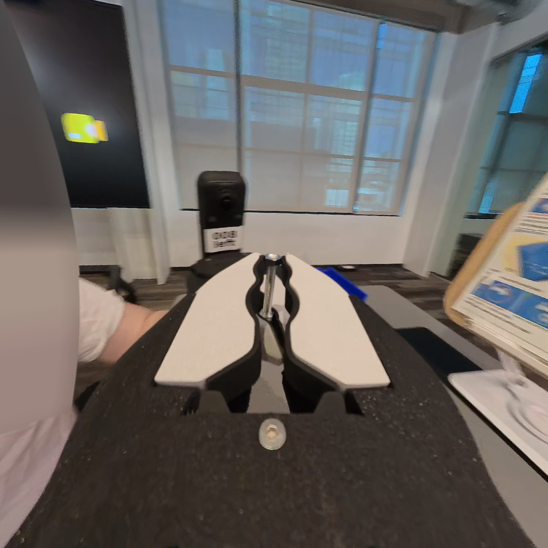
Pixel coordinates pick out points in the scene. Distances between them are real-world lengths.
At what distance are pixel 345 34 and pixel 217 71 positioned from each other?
1418 millimetres

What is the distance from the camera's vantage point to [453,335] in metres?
0.595

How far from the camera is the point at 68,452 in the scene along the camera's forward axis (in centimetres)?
4.9

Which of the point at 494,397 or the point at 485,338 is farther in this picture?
the point at 494,397

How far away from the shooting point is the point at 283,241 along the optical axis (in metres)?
3.049

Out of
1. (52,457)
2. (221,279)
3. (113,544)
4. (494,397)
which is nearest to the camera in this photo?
(113,544)

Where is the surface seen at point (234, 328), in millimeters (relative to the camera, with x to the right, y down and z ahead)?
(-13, 19, 78)

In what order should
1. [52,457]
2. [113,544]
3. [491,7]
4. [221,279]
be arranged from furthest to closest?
[491,7] → [52,457] → [221,279] → [113,544]

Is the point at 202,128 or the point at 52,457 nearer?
the point at 52,457

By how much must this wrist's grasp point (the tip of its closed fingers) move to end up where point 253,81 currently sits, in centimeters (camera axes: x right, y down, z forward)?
(-21.7, -204.8, 231.5)

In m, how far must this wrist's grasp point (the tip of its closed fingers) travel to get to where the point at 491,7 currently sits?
3.561

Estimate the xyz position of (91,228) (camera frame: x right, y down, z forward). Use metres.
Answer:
(-2.018, -0.504, 2.546)

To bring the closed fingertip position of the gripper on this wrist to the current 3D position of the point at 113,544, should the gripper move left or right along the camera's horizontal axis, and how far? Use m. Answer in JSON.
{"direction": "left", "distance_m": 0.024}

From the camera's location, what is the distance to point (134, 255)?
8.441 feet

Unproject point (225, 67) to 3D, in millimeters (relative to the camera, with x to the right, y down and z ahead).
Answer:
(-499, -2132, 2370)

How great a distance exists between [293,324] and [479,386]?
0.558 meters

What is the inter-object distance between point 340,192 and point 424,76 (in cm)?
158.9

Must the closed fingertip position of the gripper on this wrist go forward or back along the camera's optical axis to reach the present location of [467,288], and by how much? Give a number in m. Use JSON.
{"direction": "forward", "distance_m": 0.278}

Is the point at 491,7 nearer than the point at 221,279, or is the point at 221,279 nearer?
the point at 221,279

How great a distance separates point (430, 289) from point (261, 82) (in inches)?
119.92

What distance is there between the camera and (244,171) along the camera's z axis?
274.4 cm

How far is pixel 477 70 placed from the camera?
2.397 metres

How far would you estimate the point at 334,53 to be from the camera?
8.174ft

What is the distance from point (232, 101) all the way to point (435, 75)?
2.383m

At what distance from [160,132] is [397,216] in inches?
122.58

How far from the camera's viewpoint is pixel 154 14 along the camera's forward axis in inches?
82.03

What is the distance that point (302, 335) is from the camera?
0.251 ft
